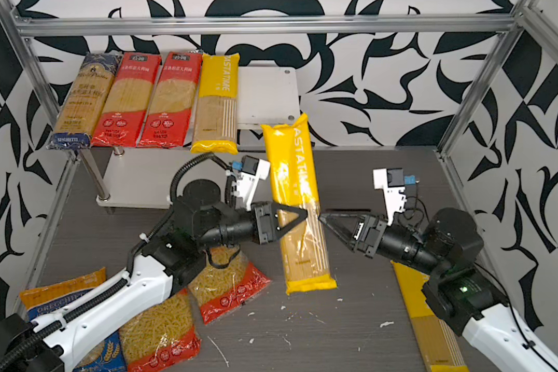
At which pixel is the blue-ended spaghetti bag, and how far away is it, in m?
(82, 106), 0.801 m
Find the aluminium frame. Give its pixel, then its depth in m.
(31, 25), 0.946 m
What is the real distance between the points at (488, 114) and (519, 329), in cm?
77.3
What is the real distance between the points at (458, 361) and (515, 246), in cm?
35.4
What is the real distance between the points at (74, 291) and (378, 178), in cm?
70.1
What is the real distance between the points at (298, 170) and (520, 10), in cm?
72.1
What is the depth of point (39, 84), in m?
1.069
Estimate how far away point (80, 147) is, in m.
0.745
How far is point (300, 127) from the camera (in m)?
0.680
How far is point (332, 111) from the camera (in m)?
1.189
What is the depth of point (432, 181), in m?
1.213
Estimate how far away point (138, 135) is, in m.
0.766
